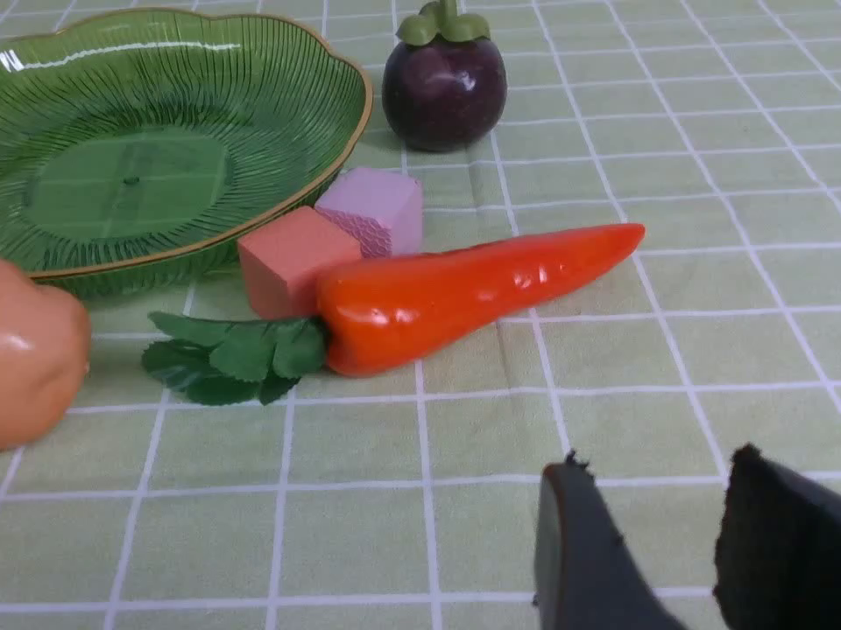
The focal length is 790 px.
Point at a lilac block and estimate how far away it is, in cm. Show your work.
Pixel: (370, 202)
Endpoints: (318, 212), (421, 212)
Apparent size = 421 - 318 = 103 px
Physical size ≈ 4.5 cm
Distance from the camera = focal length * physical size / apparent size = 790 * 4.5 / 103 = 34.5 cm
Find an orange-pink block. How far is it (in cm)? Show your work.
Pixel: (300, 246)
Endpoints: (251, 308), (324, 218)
Apparent size = sqrt((324 - 251)^2 + (308 - 218)^2) = 116 px
Physical size ≈ 4.8 cm
Distance from the camera = focal length * physical size / apparent size = 790 * 4.8 / 116 = 32.7 cm
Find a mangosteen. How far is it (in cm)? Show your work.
Pixel: (444, 90)
Endpoints: (384, 76), (505, 76)
Apparent size = 505 - 384 = 121 px
Physical size ≈ 6.0 cm
Distance from the camera = focal length * physical size / apparent size = 790 * 6.0 / 121 = 39.2 cm
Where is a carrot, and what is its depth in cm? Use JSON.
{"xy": [401, 303], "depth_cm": 28.1}
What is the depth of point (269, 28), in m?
0.451
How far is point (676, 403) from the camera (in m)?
0.279
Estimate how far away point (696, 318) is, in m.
0.310
